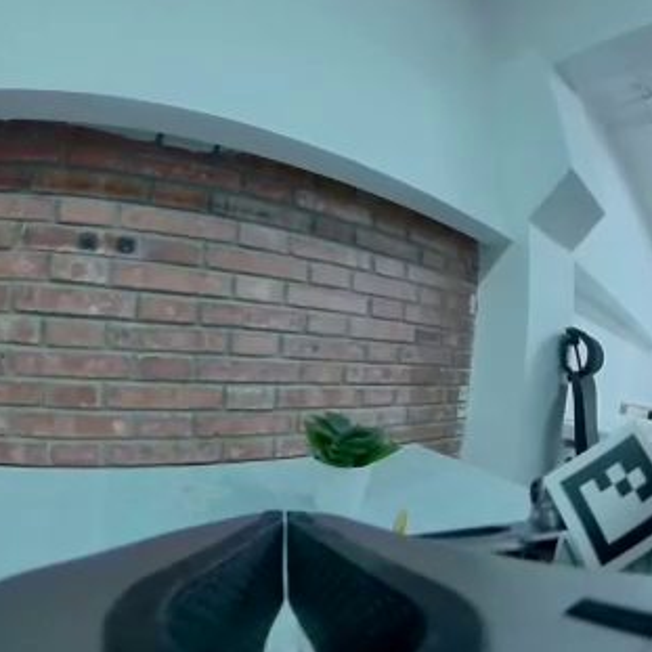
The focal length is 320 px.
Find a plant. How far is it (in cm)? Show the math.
Position in the image: (349, 443)
Endpoints: (306, 428), (382, 459)
Size in the image = sqrt((382 - 306)**2 + (459 - 428)**2) = 82 px
True size ~ 13.1 cm
Depth = focal length * true size / size in the image = 320 * 13.1 / 82 = 51.1 cm
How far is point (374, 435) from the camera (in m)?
0.500
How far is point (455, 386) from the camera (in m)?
0.979
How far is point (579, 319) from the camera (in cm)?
146.3
